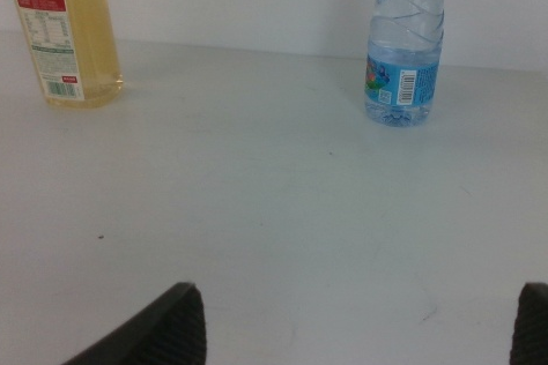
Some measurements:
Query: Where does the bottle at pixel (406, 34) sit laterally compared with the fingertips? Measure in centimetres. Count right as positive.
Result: +5.3
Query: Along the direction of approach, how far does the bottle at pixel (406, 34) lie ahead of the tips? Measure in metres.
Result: 0.355
